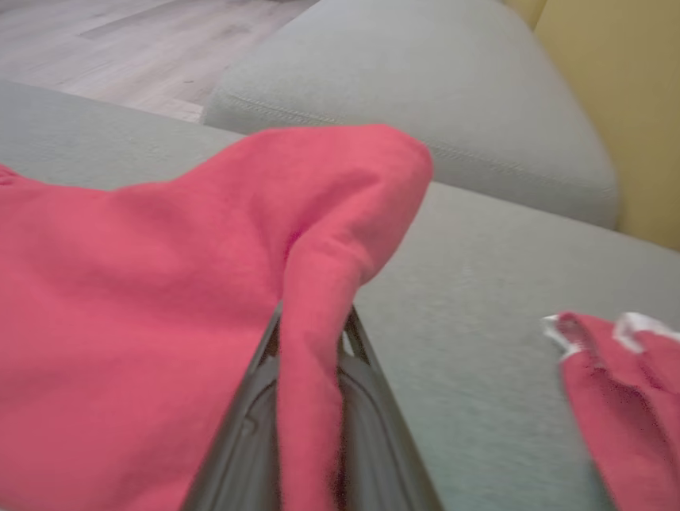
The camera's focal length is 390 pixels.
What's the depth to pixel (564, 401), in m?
0.189 meters
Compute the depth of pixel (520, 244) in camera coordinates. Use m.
0.292 meters
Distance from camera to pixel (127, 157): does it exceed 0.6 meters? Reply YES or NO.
NO
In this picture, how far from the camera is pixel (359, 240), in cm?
9.5 centimeters
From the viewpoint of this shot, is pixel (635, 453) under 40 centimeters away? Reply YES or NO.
YES
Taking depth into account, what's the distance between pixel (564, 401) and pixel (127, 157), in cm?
30.5 centimeters
